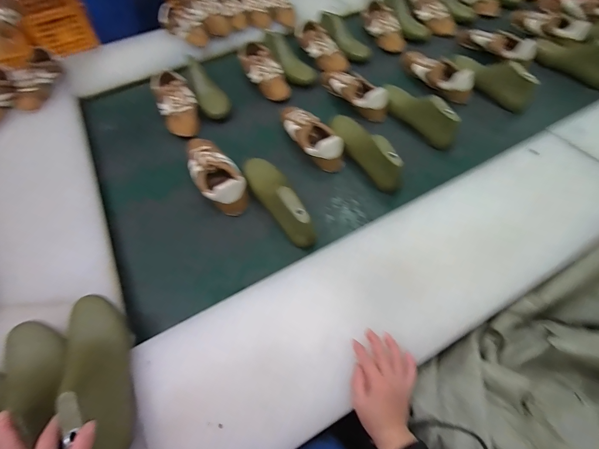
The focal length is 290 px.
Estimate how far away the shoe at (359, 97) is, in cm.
85.5
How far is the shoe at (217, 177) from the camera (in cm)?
70.3
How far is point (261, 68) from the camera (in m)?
0.893
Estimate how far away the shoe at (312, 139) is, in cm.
74.3
